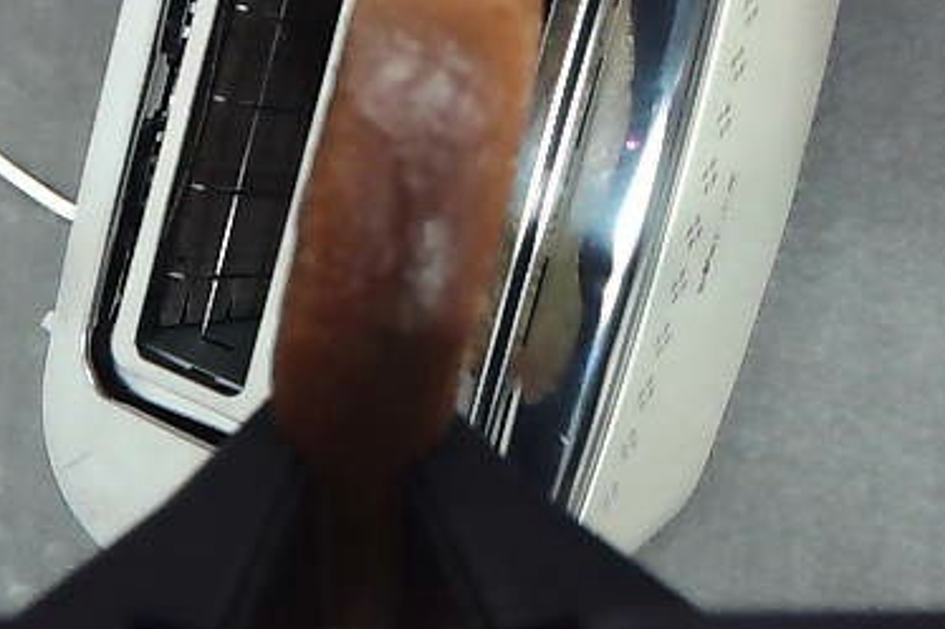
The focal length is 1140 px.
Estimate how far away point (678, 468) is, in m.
0.345
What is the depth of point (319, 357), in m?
0.098
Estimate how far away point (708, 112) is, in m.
0.251
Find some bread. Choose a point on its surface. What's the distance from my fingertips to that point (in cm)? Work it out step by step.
Where the fingertips would meet: at (354, 395), depth ≈ 13.3 cm
Bread: at (413, 165), depth ≈ 9.2 cm
Ahead = object depth − fingertip depth = 9.2 − 13.3 = -4.1 cm
Right of the fingertips ≈ 0.5 cm
Down from the fingertips ≈ -2.7 cm
Straight-line distance = √(ahead² + right² + down²) = √((-4.1)² + 0.5² + (-2.7)²) = 4.9 cm
